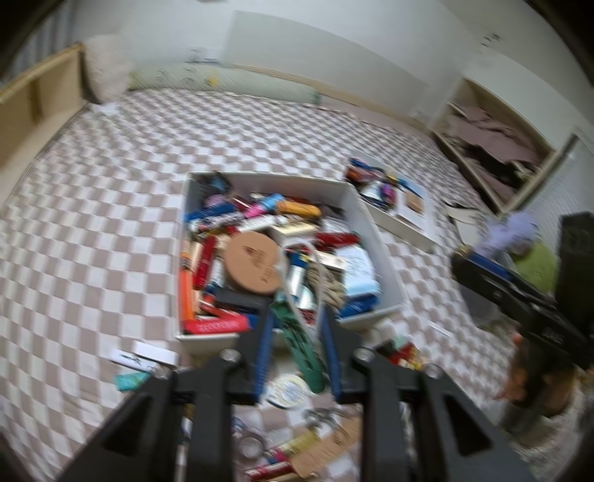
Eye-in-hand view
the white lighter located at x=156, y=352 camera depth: 24.6 cm
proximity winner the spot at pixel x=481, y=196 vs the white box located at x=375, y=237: the white box located at x=375, y=237
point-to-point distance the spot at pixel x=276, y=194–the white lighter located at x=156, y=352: 31.7 cm
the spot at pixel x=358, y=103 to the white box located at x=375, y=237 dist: 113.8 cm
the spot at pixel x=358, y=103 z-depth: 108.5 cm
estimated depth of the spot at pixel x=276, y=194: 38.7 cm
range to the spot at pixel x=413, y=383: 6.3 cm
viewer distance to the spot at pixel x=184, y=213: 30.1 cm
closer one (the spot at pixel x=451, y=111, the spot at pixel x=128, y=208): the spot at pixel x=128, y=208
